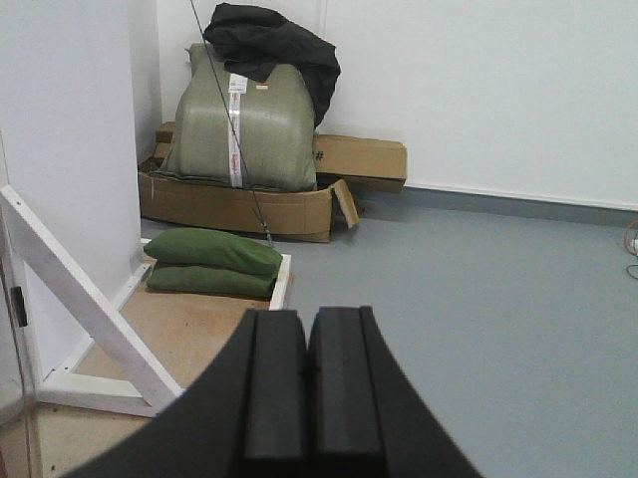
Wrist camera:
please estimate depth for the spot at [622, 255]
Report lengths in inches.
91.4 in
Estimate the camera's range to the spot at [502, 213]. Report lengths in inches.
104.2 in
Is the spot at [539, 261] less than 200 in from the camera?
yes
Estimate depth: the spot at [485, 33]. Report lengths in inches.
89.7 in
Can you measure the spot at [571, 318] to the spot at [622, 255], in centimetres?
74.6 cm
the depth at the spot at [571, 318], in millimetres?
1809 mm
